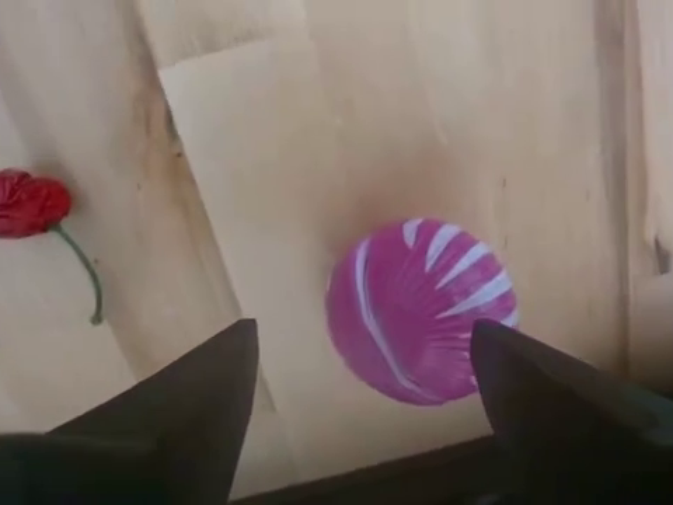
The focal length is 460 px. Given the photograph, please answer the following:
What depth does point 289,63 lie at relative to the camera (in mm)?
137

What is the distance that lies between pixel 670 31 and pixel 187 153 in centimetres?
15.9

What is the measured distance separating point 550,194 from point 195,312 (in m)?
0.13

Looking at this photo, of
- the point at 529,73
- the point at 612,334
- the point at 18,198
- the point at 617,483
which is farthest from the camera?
the point at 612,334

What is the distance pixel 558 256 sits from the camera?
6.62 inches

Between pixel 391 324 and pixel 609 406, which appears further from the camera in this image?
pixel 391 324

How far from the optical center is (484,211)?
159 millimetres

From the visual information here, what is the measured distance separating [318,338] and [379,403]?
38 mm

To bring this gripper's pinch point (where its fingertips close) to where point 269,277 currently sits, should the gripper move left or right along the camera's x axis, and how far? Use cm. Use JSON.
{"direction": "left", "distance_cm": 3.2}

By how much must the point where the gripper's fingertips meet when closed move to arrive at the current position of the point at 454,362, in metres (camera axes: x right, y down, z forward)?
(0.023, 0.011, 0.014)

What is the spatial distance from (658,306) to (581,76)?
0.10 m

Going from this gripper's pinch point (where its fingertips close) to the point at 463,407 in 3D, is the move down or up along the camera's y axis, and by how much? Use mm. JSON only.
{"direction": "down", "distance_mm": 44}

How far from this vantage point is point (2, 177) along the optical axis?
0.12 m

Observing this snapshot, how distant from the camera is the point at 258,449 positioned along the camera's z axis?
0.600 ft

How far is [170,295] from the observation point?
0.518 feet

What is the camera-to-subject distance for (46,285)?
0.499 ft

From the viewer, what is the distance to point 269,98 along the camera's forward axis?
0.14m

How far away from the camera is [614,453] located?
6.2cm

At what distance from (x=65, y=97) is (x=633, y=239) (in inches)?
7.83

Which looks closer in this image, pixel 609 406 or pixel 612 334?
pixel 609 406

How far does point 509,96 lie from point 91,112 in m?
0.13

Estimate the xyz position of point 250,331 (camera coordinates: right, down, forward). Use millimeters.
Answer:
(-19, 17, 99)

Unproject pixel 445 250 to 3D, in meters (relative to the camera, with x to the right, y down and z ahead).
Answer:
(0.029, -0.001, 0.123)

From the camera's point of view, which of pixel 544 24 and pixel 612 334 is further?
pixel 612 334

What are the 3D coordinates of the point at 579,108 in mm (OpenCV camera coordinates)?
(81, -48, 151)

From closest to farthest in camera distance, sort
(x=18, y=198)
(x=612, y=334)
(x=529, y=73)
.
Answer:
(x=18, y=198) → (x=529, y=73) → (x=612, y=334)

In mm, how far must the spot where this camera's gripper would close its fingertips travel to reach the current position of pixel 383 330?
16
